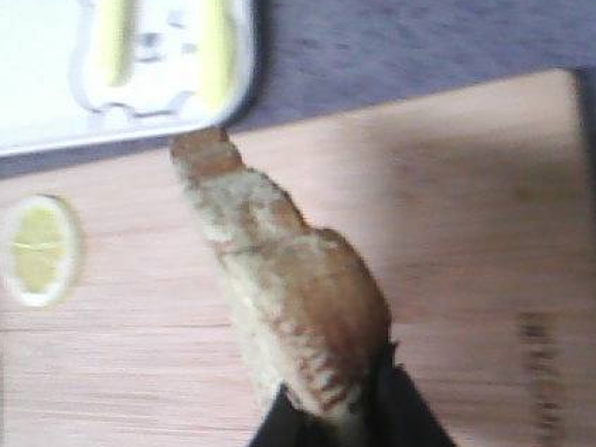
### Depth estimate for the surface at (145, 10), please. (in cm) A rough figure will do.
37 cm or so.

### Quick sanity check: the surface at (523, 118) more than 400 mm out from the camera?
no

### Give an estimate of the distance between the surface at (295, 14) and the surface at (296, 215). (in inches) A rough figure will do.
approx 9 in

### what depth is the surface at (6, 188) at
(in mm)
Close to 393 mm.

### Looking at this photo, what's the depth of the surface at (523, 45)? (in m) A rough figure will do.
0.27 m from the camera.

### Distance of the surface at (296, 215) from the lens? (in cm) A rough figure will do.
11 cm, roughly.

